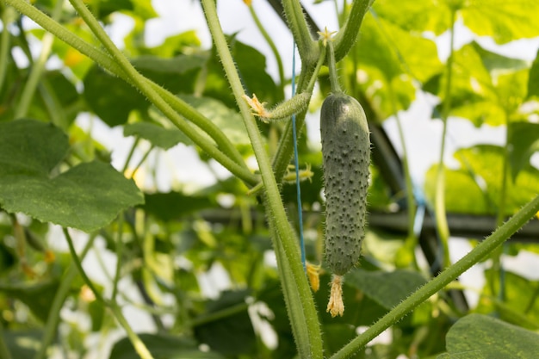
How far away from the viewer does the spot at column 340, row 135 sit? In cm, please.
53.3

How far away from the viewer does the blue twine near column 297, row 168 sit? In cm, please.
59.1

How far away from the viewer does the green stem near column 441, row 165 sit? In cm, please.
88.4

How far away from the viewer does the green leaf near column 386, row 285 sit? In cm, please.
72.3

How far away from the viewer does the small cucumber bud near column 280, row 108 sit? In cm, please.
51.7

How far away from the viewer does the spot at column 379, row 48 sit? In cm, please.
102.7

